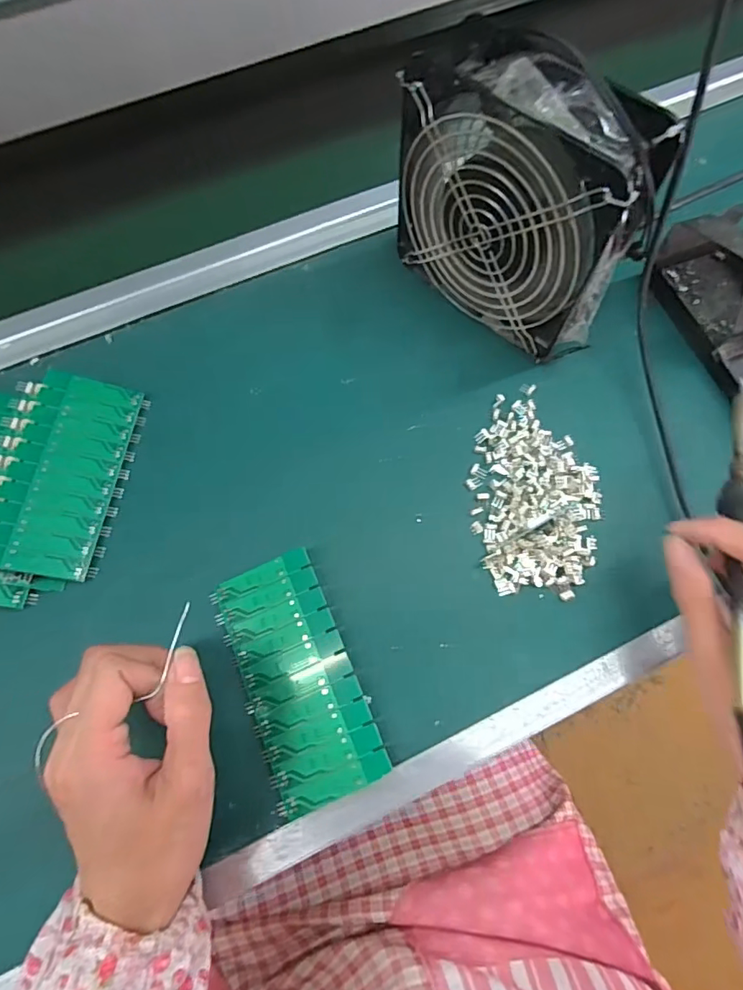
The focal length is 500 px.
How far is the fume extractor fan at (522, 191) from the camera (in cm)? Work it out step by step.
Endpoints: (398, 74), (649, 238)
Real span ≈ 19.4 cm
Span in the image = √((649 − 398)² + (238 − 74)²) = 300 px
Depth = focal length × real span / span in the image = 500 × 19.4 / 300 = 32.3 cm
